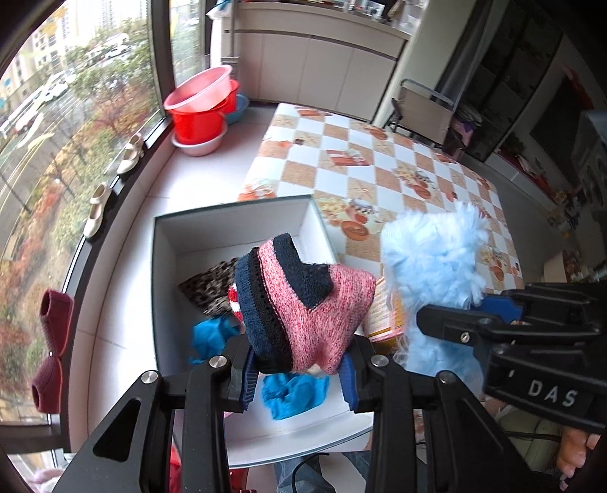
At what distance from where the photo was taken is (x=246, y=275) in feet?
0.280

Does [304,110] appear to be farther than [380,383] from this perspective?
Yes

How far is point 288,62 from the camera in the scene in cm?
113.5

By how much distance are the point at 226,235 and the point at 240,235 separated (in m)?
0.021

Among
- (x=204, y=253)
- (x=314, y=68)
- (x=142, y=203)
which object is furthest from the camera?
(x=314, y=68)

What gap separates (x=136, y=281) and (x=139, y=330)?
0.688ft

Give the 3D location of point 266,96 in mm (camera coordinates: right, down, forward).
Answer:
(-234, -1198, 1402)

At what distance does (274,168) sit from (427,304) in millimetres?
398

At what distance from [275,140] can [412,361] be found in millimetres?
498

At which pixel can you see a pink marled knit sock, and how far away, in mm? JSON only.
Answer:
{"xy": [323, 303], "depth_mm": 82}

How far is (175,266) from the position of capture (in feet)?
1.015

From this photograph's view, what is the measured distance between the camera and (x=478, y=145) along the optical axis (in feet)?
5.178

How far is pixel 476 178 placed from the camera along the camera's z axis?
57.9 centimetres

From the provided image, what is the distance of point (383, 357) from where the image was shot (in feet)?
0.264

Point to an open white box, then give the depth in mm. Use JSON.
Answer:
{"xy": [235, 224], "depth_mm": 304}

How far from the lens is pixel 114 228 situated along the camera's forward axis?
0.774 metres

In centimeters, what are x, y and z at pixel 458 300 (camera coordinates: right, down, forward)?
(9.2, 2.4, 10.9)

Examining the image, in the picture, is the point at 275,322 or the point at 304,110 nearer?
the point at 275,322

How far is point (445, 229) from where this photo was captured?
4.51 inches
